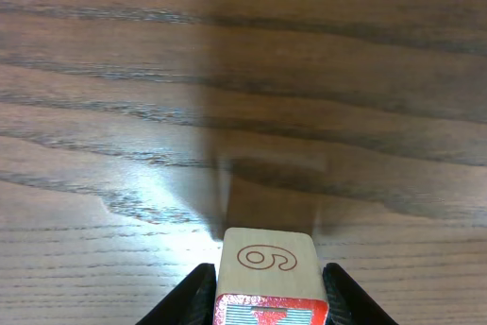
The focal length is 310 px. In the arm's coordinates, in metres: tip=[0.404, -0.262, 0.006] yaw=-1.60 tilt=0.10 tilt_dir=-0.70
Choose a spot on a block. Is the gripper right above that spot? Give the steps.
Block: at (270, 296)
Spot straight below the gripper: (263, 278)
Gap right in the image ~ 0.001 m
Gap up in the image ~ 0.008 m (as if seen from straight overhead; perspective puts the point's pixel below the landing spot)
Image right, in the arm's axes = (cos(yaw), sin(yaw)) = (cos(-1.60), sin(-1.60)) = (-0.029, -1.000)
Image up, in the arm's axes = (-sin(yaw), cos(yaw)) = (1.000, -0.029)
Move = gap right * image right + gap up * image up = 0.001 * (-0.029, -1.000) + 0.008 * (1.000, -0.029) = (0.008, -0.001) m
Goal = tip + move = (0.404, -0.262) + (0.008, -0.001) = (0.412, -0.263) m
Distance to move = sqrt(0.008**2 + (-0.001)**2) = 0.008 m
Lined up (within 0.02 m)? 0.008 < 0.02, so yes
